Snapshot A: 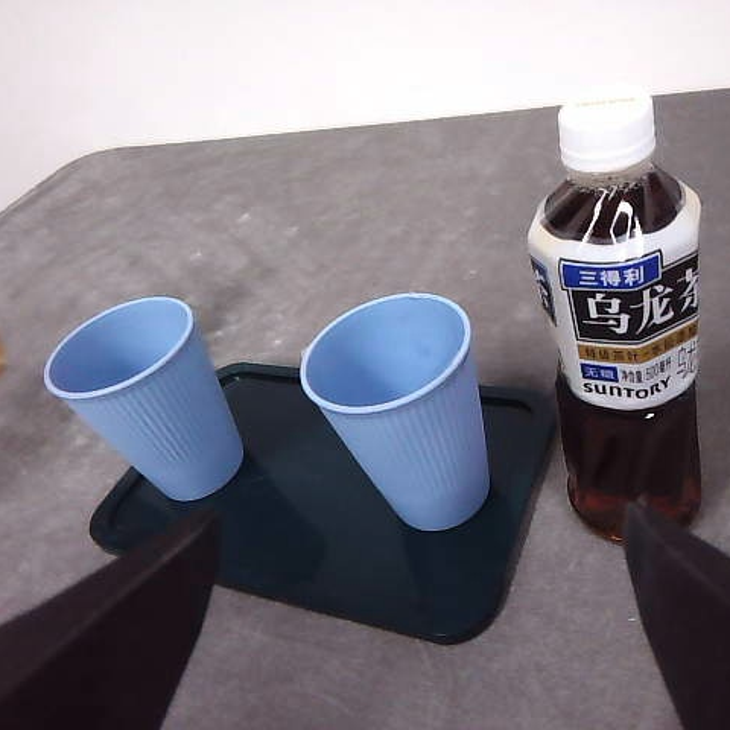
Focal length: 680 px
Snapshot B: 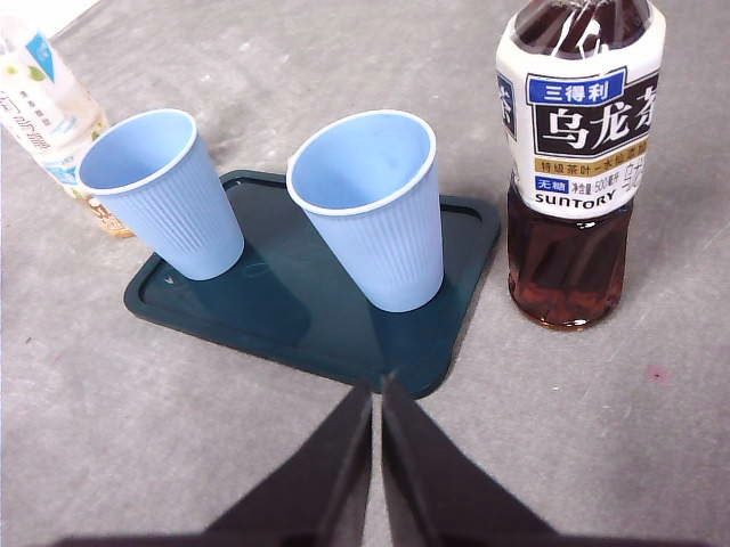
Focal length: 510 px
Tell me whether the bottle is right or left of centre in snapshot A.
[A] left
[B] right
[B]
